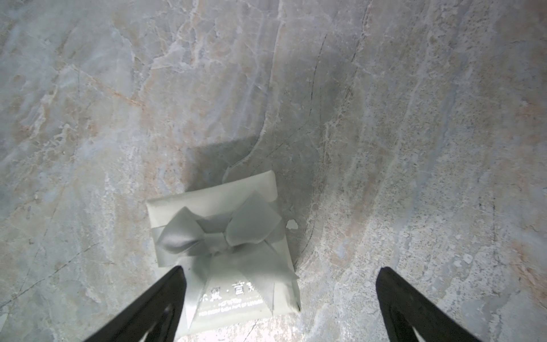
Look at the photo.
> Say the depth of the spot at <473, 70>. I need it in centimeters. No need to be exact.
15 cm.
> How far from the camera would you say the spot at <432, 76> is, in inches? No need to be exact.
6 in.
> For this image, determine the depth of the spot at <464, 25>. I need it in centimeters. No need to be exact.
15 cm.
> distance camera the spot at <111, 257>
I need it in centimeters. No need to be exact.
15 cm.
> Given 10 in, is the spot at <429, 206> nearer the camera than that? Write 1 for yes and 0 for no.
1
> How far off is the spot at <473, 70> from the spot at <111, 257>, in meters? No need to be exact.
0.31 m.
